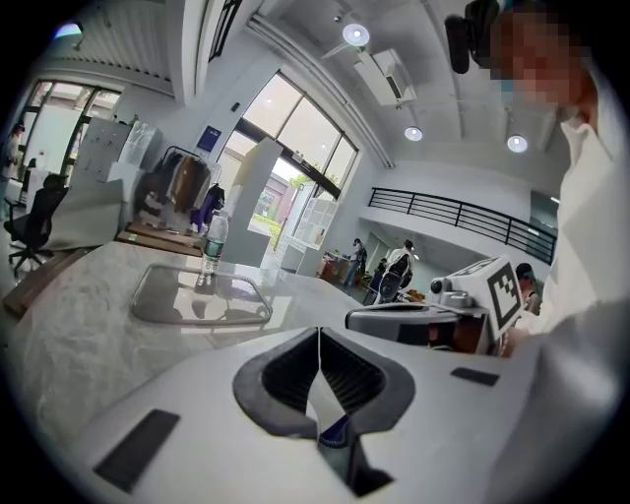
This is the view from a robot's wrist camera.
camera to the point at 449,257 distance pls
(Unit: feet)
14.8 ft

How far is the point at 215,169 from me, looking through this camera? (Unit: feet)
6.8 ft

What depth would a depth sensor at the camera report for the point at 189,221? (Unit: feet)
6.9 ft

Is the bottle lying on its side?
No, it's standing upright.

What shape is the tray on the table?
It is a rectangle with rounded corners.

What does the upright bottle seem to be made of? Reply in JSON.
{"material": "clear plastic"}

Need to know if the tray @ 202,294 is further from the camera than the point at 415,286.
No

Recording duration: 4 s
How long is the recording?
4 seconds

